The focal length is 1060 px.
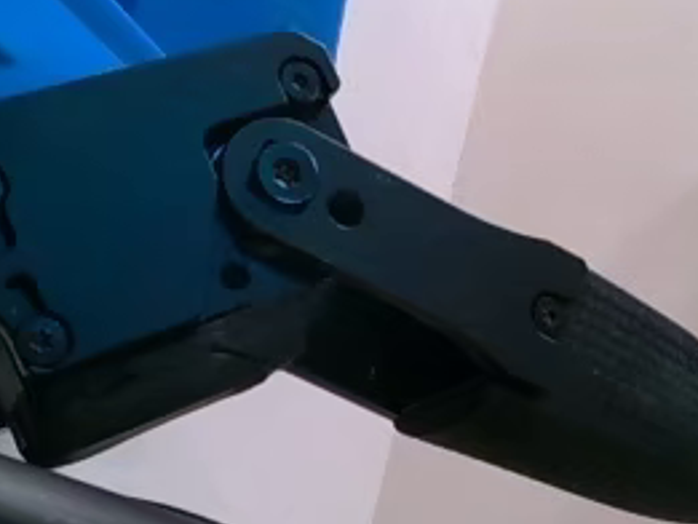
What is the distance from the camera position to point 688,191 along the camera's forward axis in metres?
1.020

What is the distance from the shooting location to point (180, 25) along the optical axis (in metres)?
0.339

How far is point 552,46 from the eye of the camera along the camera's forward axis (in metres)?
1.135

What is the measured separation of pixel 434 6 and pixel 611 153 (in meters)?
0.461

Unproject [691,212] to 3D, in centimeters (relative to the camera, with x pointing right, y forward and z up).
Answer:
(32.8, 101.0, 4.7)

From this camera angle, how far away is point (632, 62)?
1.092 m

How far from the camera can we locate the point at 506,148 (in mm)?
1113

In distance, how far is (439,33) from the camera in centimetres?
67.3

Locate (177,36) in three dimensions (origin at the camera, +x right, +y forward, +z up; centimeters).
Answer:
(-5.4, 33.8, 7.1)

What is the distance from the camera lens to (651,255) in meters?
1.007

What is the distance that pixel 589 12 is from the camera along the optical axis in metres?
1.132

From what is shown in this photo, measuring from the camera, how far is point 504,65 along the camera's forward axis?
1.151m

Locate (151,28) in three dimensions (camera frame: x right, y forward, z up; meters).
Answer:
(-0.063, 0.341, 0.074)
